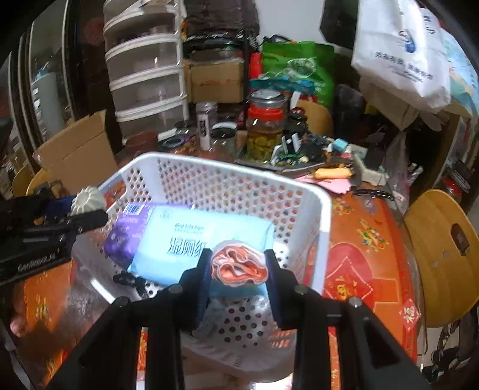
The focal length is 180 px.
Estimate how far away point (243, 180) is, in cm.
24.8
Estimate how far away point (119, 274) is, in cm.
22.6
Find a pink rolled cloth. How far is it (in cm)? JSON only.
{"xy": [239, 266], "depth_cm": 10.8}
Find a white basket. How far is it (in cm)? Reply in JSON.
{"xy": [325, 216], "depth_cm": 17.5}
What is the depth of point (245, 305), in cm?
21.6
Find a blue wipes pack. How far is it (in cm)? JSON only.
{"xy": [195, 237], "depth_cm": 18.8}
